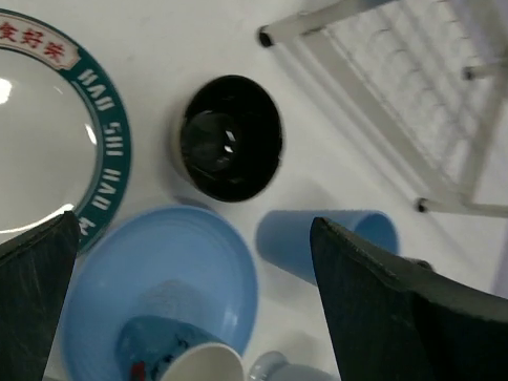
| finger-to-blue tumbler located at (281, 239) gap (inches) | 11 |
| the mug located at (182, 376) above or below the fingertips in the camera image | below |
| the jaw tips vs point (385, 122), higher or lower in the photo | lower |
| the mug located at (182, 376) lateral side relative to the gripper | left |
